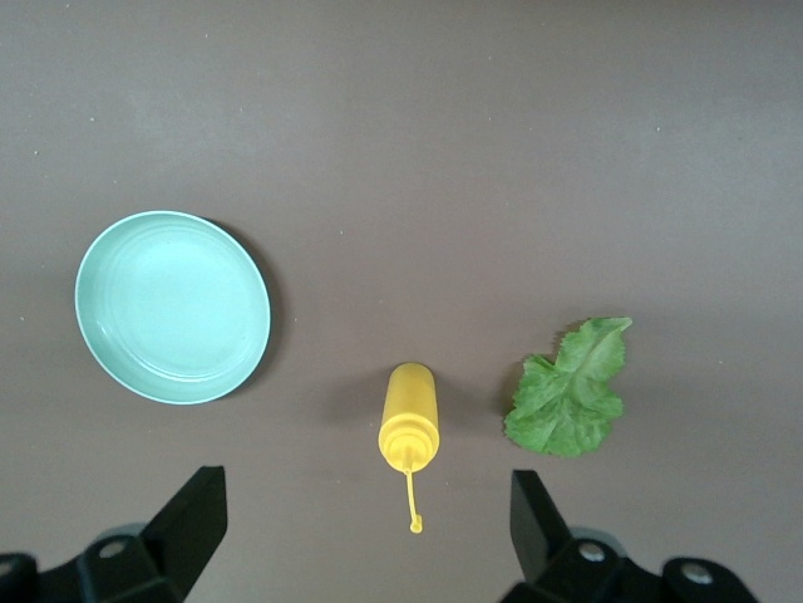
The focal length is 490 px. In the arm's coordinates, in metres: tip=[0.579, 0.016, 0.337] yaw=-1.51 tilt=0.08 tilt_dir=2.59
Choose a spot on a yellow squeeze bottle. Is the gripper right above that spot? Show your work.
Yellow squeeze bottle: at (408, 432)
Going straight down, the gripper lands at: (404, 303)
Gap right in the picture ≈ 0.007 m
Gap up in the picture ≈ -0.056 m
Picture right, in the arm's axes = (cos(yaw), sin(yaw)) = (cos(-1.51), sin(-1.51)) = (0.061, -0.998)
Picture up, in the arm's axes = (-sin(yaw), cos(yaw)) = (0.998, 0.061)
Move = gap right · picture right + gap up · picture up = 0.007 · (0.061, -0.998) + (-0.056) · (0.998, 0.061) = (-0.055, -0.010) m
Target = tip + move = (0.579, 0.016) + (-0.055, -0.010) = (0.524, 0.006) m
Distance to move = √((-0.055)² + (-0.010)²) = 0.056 m
Lined up (within 0.02 m)? 0.056 ≥ 0.02, so no
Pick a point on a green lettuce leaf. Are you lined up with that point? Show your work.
Green lettuce leaf: at (565, 402)
Going straight down, the gripper lands at: (404, 303)
Gap right in the picture ≈ 0.164 m
Gap up in the picture ≈ -0.104 m
Picture right, in the arm's axes = (cos(yaw), sin(yaw)) = (cos(-1.51), sin(-1.51)) = (0.061, -0.998)
Picture up, in the arm's axes = (-sin(yaw), cos(yaw)) = (0.998, 0.061)
Move = gap right · picture right + gap up · picture up = 0.164 · (0.061, -0.998) + (-0.104) · (0.998, 0.061) = (-0.094, -0.170) m
Target = tip + move = (0.579, 0.016) + (-0.094, -0.170) = (0.485, -0.154) m
Distance to move = √((-0.094)² + (-0.170)²) = 0.194 m
Lined up (within 0.02 m)? 0.194 ≥ 0.02, so no
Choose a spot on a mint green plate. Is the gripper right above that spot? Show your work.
Mint green plate: at (173, 307)
Going straight down, the gripper lands at: (404, 303)
Gap right in the picture ≈ -0.240 m
Gap up in the picture ≈ -0.001 m
Picture right, in the arm's axes = (cos(yaw), sin(yaw)) = (cos(-1.51), sin(-1.51)) = (0.061, -0.998)
Picture up, in the arm's axes = (-sin(yaw), cos(yaw)) = (0.998, 0.061)
Move = gap right · picture right + gap up · picture up = -0.240 · (0.061, -0.998) + (-0.001) · (0.998, 0.061) = (-0.016, 0.239) m
Target = tip + move = (0.579, 0.016) + (-0.016, 0.239) = (0.563, 0.255) m
Distance to move = √((-0.016)² + 0.239²) = 0.240 m
Lined up (within 0.02 m)? 0.240 ≥ 0.02, so no
